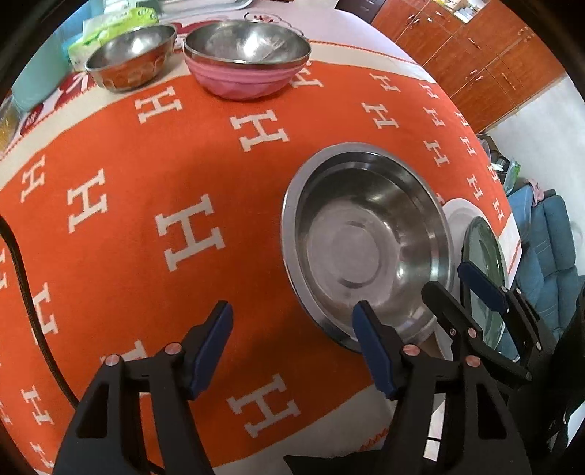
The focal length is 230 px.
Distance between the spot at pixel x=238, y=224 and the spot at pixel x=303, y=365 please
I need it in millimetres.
Roughly 117 millimetres in a straight line.
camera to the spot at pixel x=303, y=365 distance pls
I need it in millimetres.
153 millimetres from the camera.
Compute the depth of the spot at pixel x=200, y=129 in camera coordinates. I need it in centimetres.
The camera is 17.2 centimetres from the spot at pixel x=200, y=129.
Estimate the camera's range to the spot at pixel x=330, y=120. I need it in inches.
I'd estimate 8.5 inches.
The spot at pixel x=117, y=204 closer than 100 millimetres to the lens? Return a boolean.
false
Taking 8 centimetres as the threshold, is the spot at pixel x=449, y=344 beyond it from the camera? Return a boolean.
true
